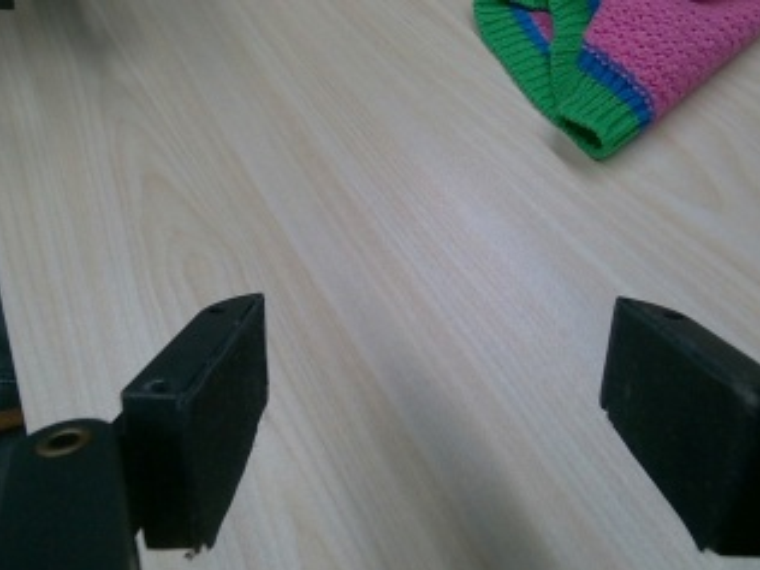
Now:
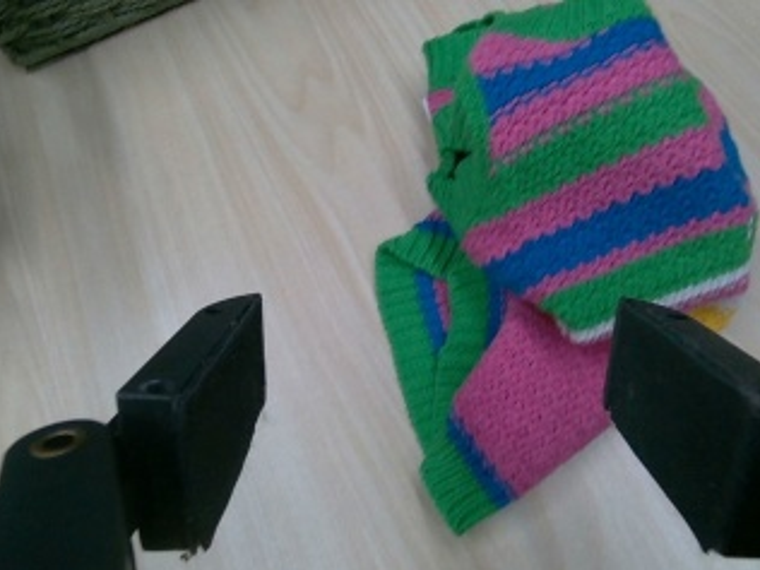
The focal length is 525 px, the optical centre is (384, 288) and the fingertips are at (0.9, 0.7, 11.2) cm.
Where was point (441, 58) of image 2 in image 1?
out of view
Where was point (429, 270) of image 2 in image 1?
[523, 3]
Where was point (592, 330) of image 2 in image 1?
out of view
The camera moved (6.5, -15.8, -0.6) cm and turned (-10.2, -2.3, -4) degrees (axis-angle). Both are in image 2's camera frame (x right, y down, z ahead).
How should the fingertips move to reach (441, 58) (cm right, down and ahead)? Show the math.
In image 1: out of view, so can't triangulate
Depth by eye ≈ 22.0 cm
Right of the camera = (x - centre x) · depth / focal length = (441 - 384) · 22.0 / 525 = 2.4 cm
Down from the camera = (y - centre y) · depth / focal length = (58 - 288) · 22.0 / 525 = -9.6 cm
Offset = (right, down, depth) - fingertips = (2.4, -9.6, 22.0) - (0.9, 0.7, 11.2) = (1.5, -10.3, 10.8) cm
Is that point where the fingertips would close? no
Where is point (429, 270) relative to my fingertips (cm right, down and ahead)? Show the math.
In image 1: (523, 3)
Lens distortion: small
Corrected for the turn = (523, 3) rotated by (10.2, 2.3, 4) degrees = (591, -124)
Parallax in y = -124 - 270 = -394 px
Pixels from centre = -124 - 288 = -412 px
Depth = (focal length · move down - pixels from centre · move ahead) / parallax = (525 · (-15.8) - (-412) · (-0.6)) / (-394) = (-8295 - 247.2) / (-394) = -8542.2 / (-394) = 21.7 cm
Right of the camera = (x - centre x) · depth / focal length = (429 - 384) · 21.7 / 525 = 1.9 cm
Down from the camera = (y - centre y) · depth / focal length = (270 - 288) · 21.7 / 525 = -0.7 cm
Offset = (right, down, depth) - fingertips = (1.9, -0.7, 21.7) - (0.9, 0.7, 11.2) = (1.0, -1.4, 10.5) cm
Is that point where the fingertips would close? no
